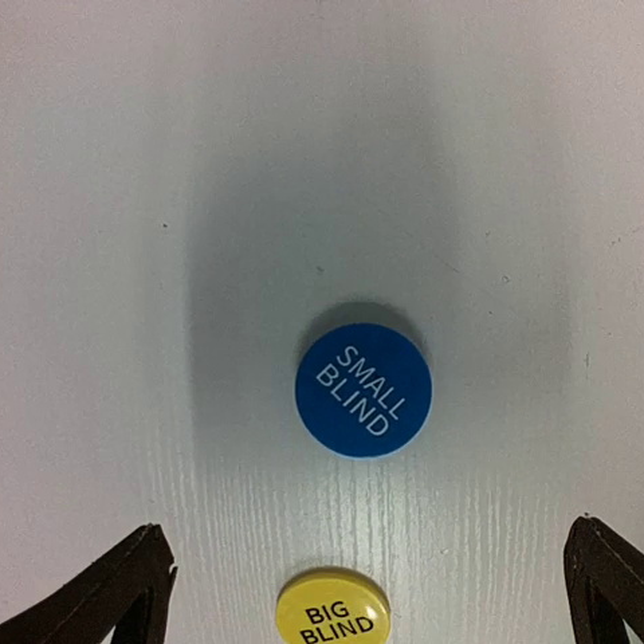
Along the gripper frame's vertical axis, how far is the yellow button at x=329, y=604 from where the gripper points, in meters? 0.092 meters down.
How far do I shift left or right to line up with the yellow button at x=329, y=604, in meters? 0.015 meters left.
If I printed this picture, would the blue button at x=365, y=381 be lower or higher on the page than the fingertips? Higher.
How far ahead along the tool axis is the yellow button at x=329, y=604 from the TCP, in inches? About 1.5 inches.
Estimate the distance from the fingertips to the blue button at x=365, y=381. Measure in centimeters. About 7.9 centimeters.
